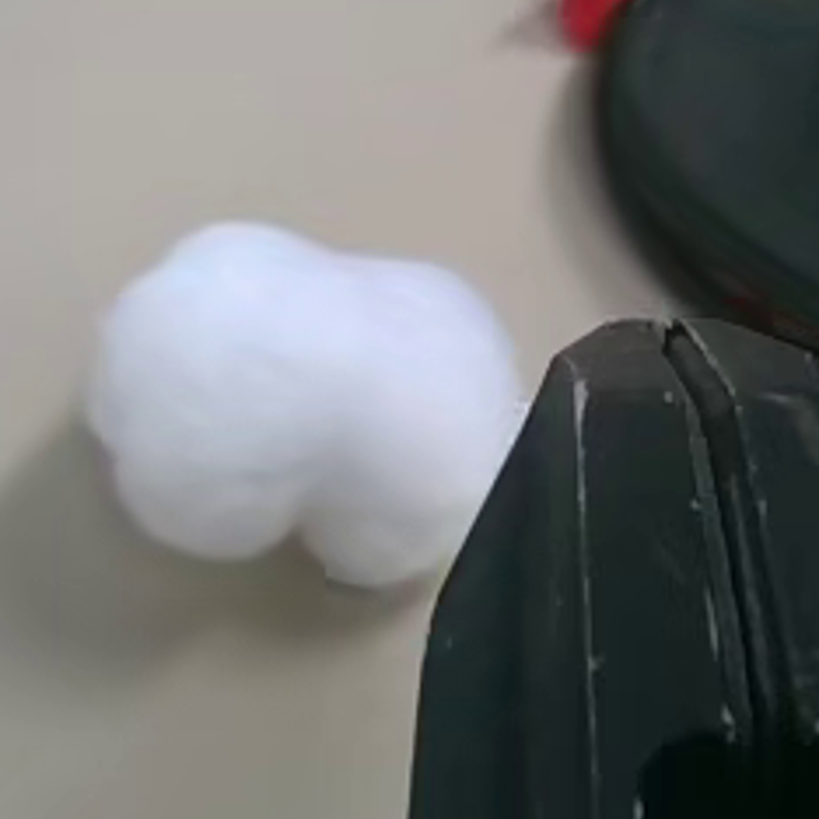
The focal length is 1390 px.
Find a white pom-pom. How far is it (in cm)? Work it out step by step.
Pixel: (288, 383)
Opposite edges: (269, 546), (338, 253)
Size in the image = sqrt((338 - 269)**2 + (546 - 253)**2) = 301 px
True size ~ 4.3 cm
Depth = focal length * true size / size in the image = 1390 * 4.3 / 301 = 19.9 cm
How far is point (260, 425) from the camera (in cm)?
18.5
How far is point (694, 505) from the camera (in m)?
0.070
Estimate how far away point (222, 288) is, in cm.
18.9
